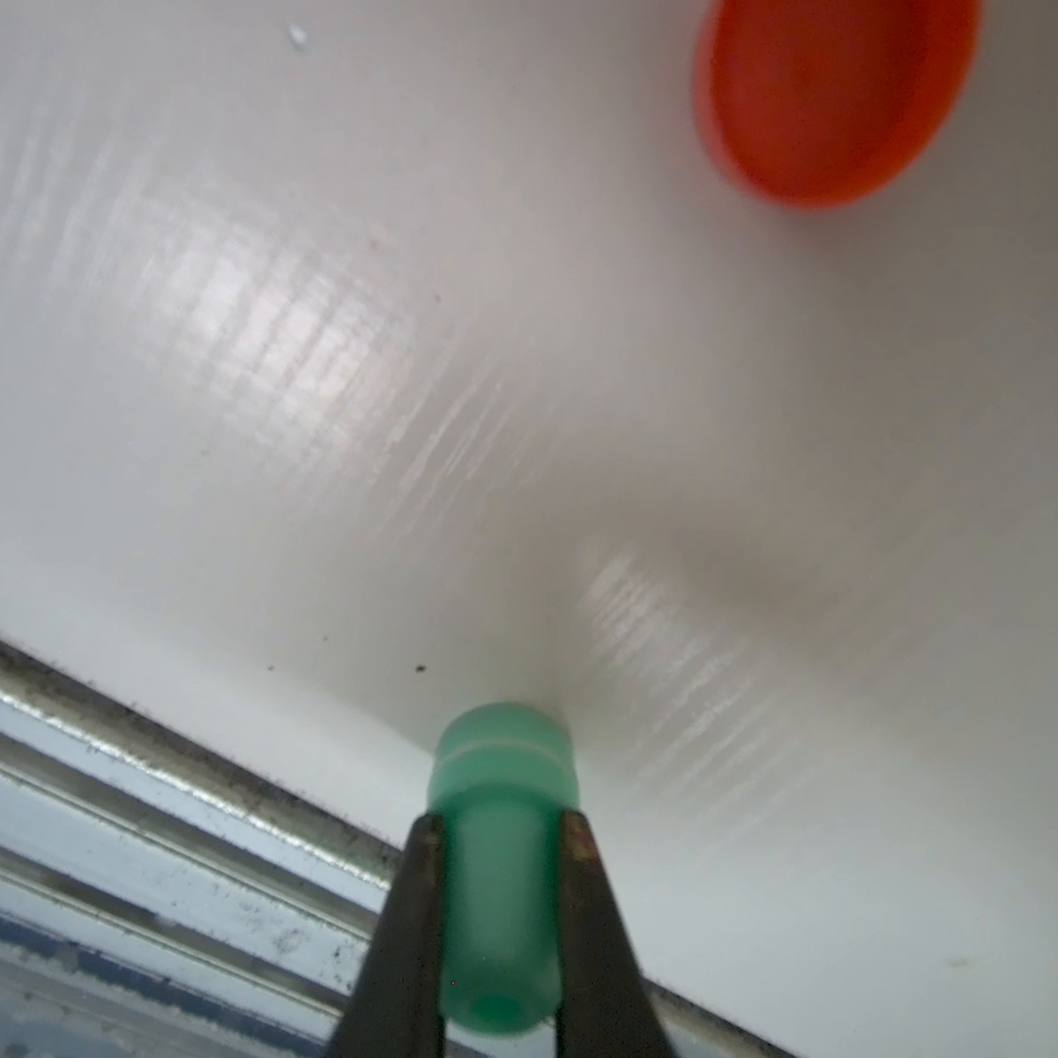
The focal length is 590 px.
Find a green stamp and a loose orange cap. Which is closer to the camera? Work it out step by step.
Green stamp: at (498, 762), depth ≈ 9.2 cm
Loose orange cap: at (830, 102), depth ≈ 6.5 cm
Comparison: 6.5 < 9.2
Closer: loose orange cap
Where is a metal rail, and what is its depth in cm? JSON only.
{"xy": [3, 731], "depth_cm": 10.5}
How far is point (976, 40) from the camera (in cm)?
6.4
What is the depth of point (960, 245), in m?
0.072
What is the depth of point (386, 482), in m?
0.084
